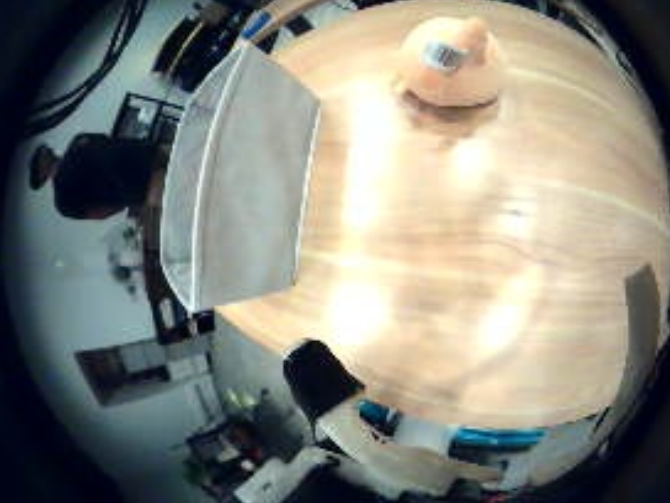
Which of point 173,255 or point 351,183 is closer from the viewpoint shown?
point 351,183

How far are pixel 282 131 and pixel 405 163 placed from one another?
16.2 centimetres

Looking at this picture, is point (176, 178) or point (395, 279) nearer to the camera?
point (395, 279)

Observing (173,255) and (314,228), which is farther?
(173,255)

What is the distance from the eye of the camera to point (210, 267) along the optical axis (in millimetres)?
173

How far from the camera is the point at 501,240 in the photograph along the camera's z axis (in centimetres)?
15.1

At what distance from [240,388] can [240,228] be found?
2923 mm

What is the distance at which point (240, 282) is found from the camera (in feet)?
0.683

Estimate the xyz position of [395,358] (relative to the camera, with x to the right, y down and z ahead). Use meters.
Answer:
(0.077, 0.140, 0.217)

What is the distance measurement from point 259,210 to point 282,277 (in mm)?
104

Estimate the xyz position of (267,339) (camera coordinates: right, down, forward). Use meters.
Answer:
(-0.138, 0.180, 0.352)

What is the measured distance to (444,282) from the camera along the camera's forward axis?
0.185m

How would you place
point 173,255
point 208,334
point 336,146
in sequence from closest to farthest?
1. point 336,146
2. point 173,255
3. point 208,334

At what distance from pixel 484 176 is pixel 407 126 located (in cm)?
10.9

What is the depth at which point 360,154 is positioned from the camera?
0.751 feet

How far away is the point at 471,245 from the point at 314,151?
9.97 inches

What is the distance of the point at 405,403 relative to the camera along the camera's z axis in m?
0.208

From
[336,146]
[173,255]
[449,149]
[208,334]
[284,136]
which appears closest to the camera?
[449,149]

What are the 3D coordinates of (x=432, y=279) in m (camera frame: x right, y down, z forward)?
(0.108, 0.032, 0.192)

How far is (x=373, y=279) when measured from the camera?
22.9 centimetres

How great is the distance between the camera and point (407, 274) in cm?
20.7

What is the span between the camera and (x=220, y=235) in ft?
0.578

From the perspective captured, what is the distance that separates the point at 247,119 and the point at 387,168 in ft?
0.575
